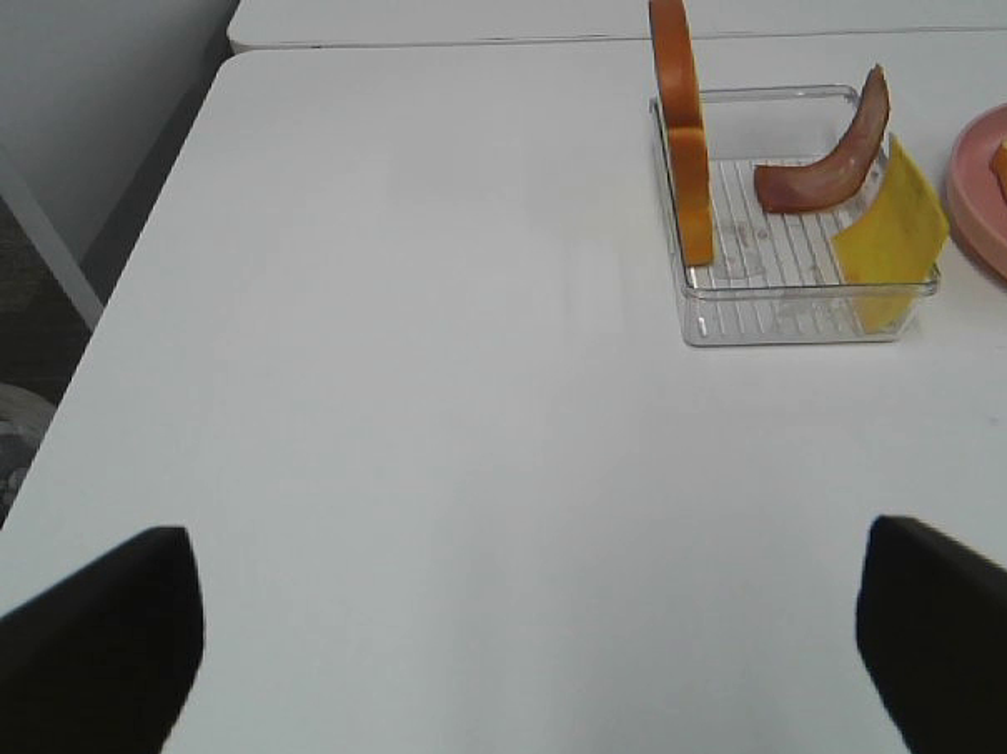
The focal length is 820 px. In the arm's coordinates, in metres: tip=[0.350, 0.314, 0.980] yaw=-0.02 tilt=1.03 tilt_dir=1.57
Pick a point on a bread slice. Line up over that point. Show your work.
Bread slice: at (681, 135)
Going straight down, the gripper lands: below the image
Gap right in the image ≈ 0.080 m
Gap up in the image ≈ 0.320 m
Image right, in the arm's axes = (cos(yaw), sin(yaw)) = (cos(-0.02), sin(-0.02)) = (1.000, -0.020)
Image up, in the arm's axes = (-sin(yaw), cos(yaw)) = (0.020, 1.000)
Move = gap right × image right + gap up × image up = 0.080 × (1.000, -0.020) + 0.320 × (0.020, 1.000) = (0.086, 0.318) m
Goal = tip + move = (0.350, 0.314) + (0.086, 0.318) = (0.436, 0.632) m
Length of the move = √(0.086² + 0.318²) = 0.329 m
Lined up to begin with (within 0.02 m)? 0.329 ≥ 0.02, so no
